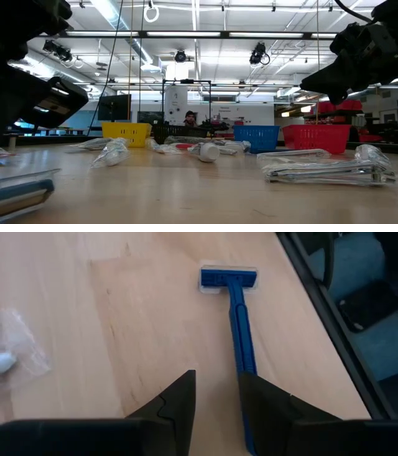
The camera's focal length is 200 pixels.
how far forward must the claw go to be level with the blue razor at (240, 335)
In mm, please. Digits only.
19
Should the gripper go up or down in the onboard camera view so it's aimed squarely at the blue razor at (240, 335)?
up
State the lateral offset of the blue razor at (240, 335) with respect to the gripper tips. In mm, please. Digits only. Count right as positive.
13
